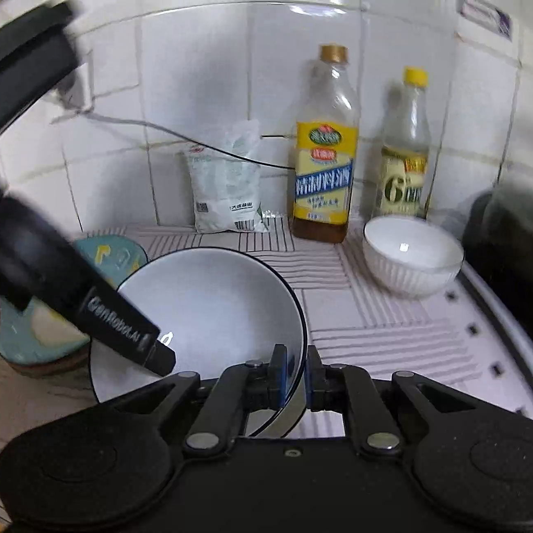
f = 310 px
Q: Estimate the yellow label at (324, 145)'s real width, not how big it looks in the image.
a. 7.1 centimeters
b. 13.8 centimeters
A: a.
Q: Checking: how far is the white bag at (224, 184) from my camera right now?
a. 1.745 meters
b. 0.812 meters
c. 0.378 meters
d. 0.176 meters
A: c.
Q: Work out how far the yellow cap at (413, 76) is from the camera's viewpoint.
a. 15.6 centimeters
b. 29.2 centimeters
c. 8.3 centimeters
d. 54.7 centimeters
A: b.
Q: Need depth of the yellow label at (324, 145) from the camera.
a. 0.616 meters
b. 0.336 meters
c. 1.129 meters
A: b.
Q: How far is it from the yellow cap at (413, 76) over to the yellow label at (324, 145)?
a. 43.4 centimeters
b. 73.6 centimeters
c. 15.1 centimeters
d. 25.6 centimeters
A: c.
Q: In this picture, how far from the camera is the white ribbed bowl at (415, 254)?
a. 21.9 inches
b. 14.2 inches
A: b.
